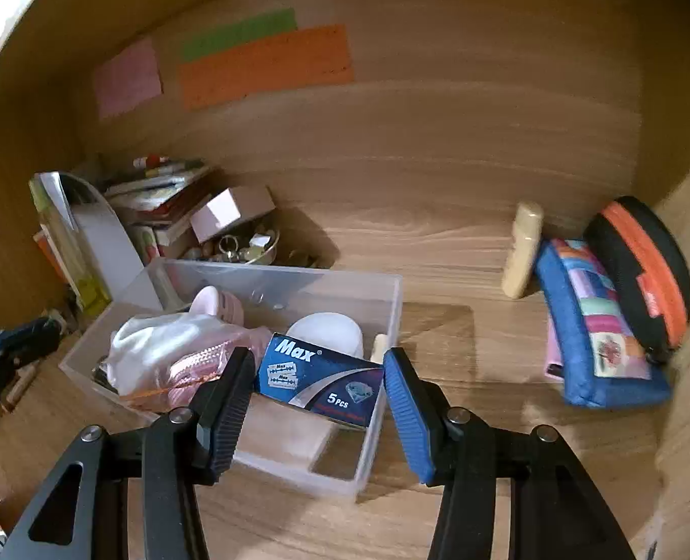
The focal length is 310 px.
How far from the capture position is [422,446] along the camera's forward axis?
0.226ft

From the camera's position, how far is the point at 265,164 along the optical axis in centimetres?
33.4

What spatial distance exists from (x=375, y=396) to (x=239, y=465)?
0.152 m

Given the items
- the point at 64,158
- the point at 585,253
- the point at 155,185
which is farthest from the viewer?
the point at 64,158

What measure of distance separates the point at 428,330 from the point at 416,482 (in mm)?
146

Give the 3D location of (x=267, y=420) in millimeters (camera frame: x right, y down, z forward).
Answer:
(-43, 81, 163)

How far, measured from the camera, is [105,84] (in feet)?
0.934

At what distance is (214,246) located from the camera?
0.326m

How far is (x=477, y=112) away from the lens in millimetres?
248

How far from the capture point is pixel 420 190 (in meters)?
0.314

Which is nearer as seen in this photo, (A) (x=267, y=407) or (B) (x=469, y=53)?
(A) (x=267, y=407)

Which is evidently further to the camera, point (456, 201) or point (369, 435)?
point (456, 201)

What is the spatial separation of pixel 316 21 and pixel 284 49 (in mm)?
45

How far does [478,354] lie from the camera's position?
26.0 centimetres

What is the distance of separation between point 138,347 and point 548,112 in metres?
0.398

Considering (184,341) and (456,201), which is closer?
(184,341)

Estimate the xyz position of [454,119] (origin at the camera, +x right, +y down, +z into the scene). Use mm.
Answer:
(108, -153, 258)

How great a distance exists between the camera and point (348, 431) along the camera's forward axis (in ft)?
0.704

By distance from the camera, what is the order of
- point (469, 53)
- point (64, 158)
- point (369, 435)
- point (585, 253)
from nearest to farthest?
point (369, 435) < point (469, 53) < point (585, 253) < point (64, 158)

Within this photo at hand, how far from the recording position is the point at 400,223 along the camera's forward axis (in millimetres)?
343

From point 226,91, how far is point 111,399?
0.322 meters

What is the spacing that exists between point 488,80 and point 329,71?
0.503 feet

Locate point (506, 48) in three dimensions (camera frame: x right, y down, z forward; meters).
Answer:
(0.154, -0.209, 0.198)
